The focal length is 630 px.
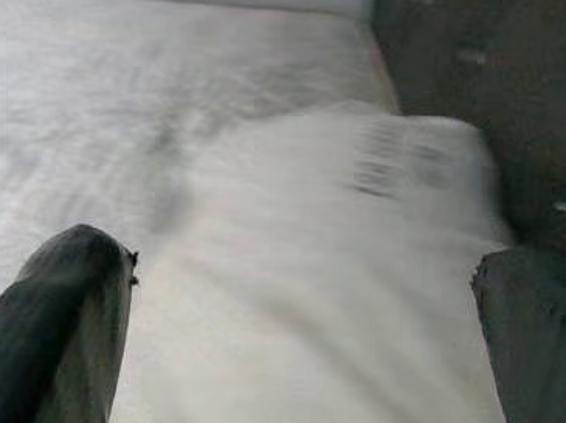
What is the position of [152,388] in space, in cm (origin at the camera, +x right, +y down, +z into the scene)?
(-7.0, 9.5, 33.3)

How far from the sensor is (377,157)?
20.21 inches

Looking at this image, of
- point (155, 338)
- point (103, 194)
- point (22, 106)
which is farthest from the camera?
point (22, 106)

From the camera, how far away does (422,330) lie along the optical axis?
34.2cm

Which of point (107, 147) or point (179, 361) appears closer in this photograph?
point (179, 361)

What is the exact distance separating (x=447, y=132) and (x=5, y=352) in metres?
0.573

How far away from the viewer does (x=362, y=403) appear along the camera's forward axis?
0.987 ft

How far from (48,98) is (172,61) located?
0.786ft

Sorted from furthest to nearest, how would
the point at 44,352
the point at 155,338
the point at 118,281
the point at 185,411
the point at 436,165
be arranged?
1. the point at 436,165
2. the point at 155,338
3. the point at 185,411
4. the point at 118,281
5. the point at 44,352

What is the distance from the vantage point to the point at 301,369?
0.317 meters

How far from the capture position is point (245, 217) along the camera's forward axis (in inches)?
17.25

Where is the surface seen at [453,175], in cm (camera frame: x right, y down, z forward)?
(13.6, -2.8, 51.7)

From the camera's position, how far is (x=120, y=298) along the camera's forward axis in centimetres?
9.4

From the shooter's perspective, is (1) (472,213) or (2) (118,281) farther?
(1) (472,213)

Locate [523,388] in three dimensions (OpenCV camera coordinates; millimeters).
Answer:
(34, 25, 91)

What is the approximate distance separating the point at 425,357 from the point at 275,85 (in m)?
0.760

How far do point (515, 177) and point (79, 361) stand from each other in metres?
0.543

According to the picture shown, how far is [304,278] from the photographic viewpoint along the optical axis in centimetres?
37.3

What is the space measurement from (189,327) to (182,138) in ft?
1.761

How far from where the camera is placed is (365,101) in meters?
1.014

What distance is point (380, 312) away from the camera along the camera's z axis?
351mm

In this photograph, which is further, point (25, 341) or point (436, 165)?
point (436, 165)

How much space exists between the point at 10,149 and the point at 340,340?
0.612 m
